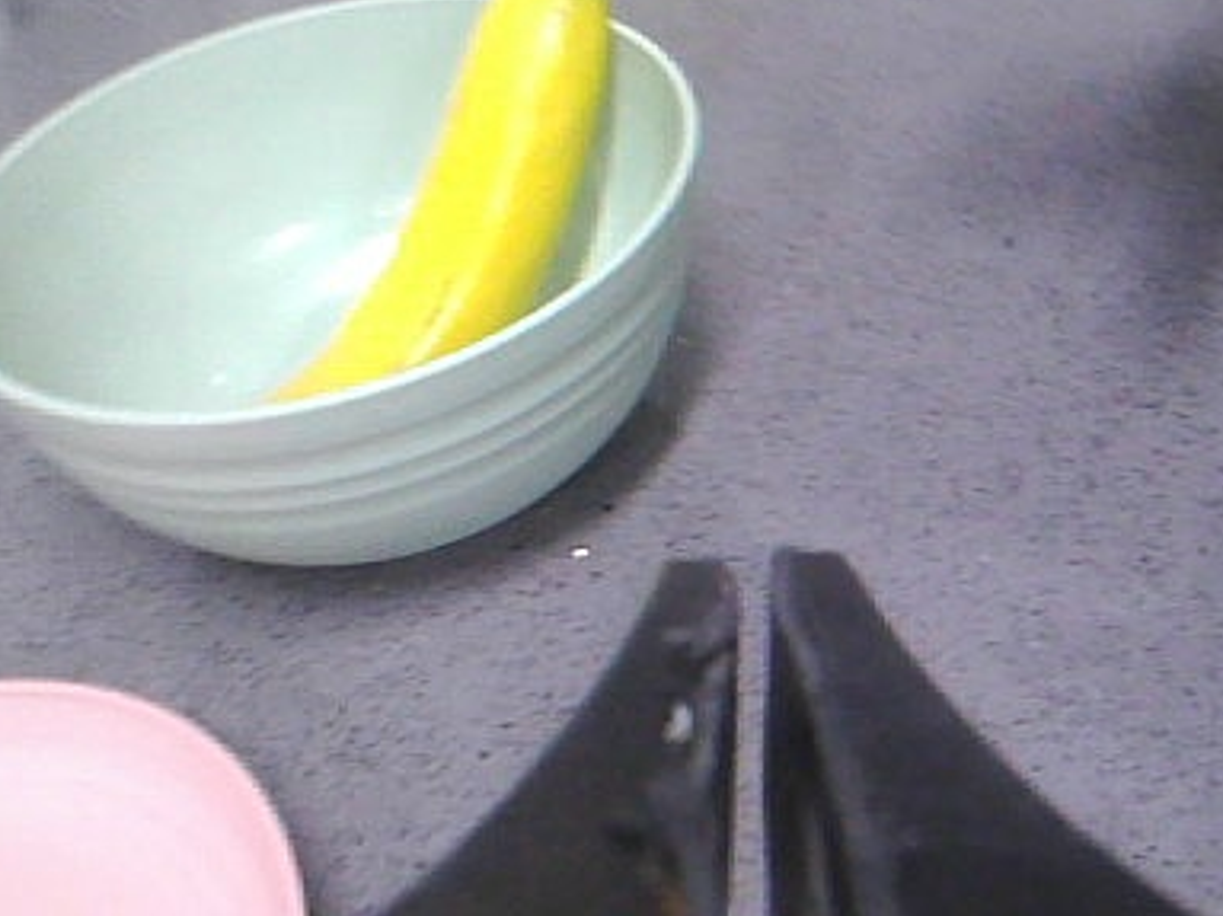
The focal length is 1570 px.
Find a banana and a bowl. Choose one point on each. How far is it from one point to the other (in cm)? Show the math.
Banana: at (464, 272), depth ≈ 42.5 cm
Bowl: at (174, 240), depth ≈ 46.7 cm
Offset across the image ≈ 9.3 cm
Depth offset = 46.7 − 42.5 = 4.2 cm
Total distance = √(offset across the image² + depth offset²) = √(9.3² + 4.2²) = 10.2 cm
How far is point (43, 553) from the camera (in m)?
0.439
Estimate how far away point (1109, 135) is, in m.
0.553
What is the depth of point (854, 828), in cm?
7.6
